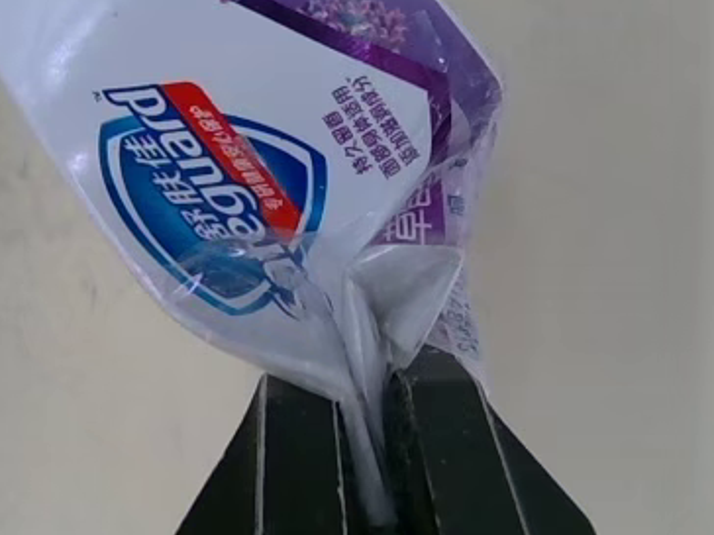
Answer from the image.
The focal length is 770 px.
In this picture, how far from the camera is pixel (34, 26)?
11.1 cm

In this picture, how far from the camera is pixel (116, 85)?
10.9 cm

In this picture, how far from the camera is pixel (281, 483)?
6.6 cm

